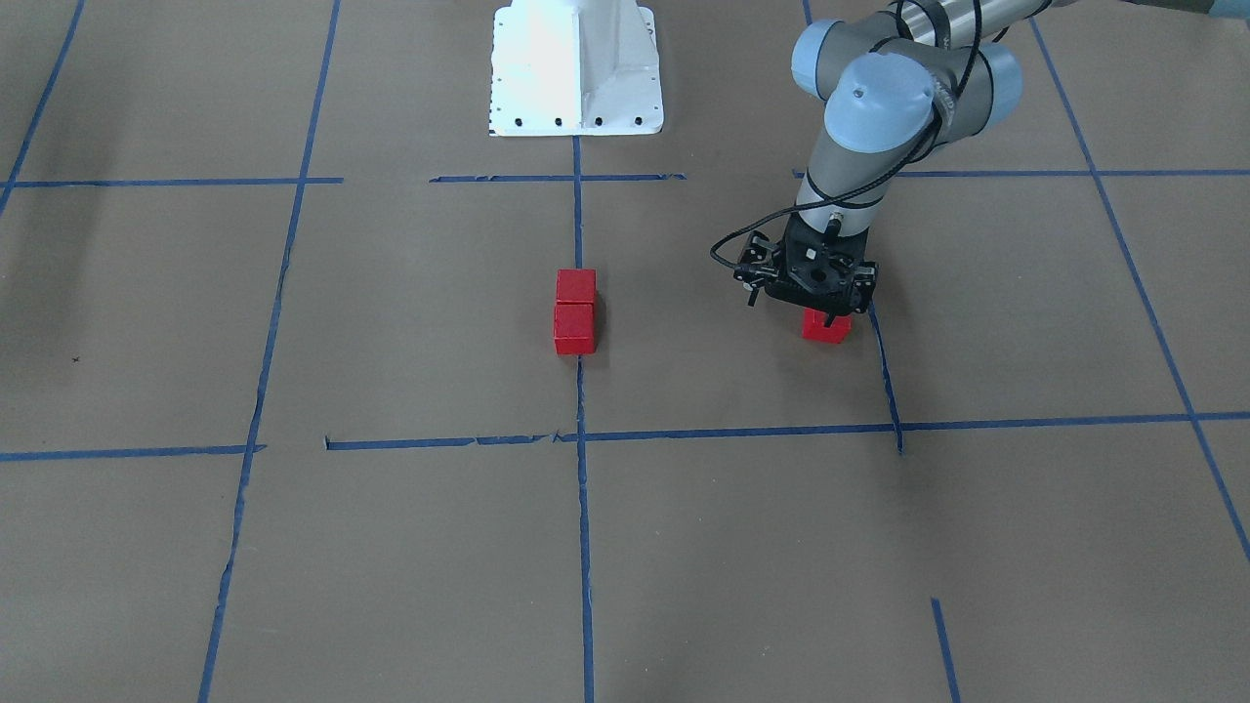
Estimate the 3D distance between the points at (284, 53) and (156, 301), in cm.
45.6
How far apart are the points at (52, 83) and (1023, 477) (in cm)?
148.7
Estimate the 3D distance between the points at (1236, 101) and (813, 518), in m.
1.058
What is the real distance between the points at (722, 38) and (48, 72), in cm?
104.9
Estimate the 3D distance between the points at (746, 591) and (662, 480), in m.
0.157
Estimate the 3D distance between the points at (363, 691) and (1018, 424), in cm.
84.2
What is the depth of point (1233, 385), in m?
0.906
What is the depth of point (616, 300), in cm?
91.4
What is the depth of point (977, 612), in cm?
77.0
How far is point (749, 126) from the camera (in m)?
1.056
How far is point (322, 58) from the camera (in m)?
1.072
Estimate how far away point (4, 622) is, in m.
0.723
